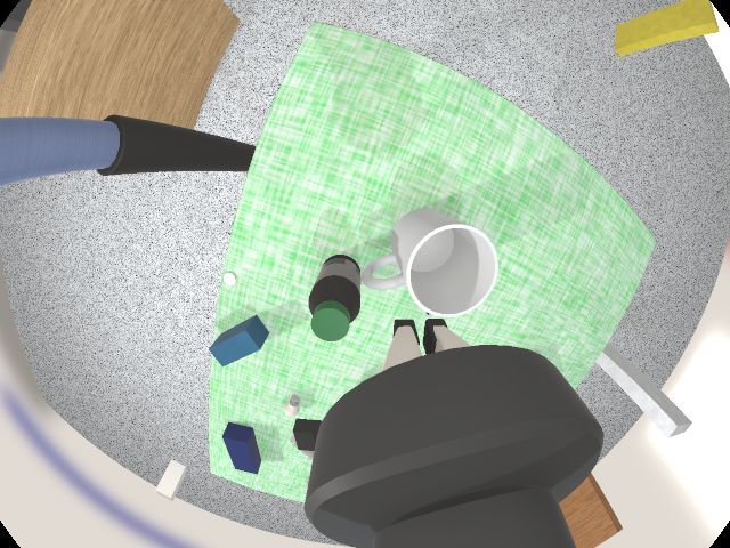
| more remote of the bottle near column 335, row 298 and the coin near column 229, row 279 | the coin |
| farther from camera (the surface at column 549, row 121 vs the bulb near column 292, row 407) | the surface at column 549, row 121 |
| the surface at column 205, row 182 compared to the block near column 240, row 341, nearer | the block near column 240, row 341 |
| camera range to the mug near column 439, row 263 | 314 mm |
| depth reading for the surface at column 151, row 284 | 1325 mm |
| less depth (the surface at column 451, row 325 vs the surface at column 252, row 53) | the surface at column 451, row 325 |
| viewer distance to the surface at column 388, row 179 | 286 mm |
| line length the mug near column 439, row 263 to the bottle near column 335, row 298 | 150 mm |
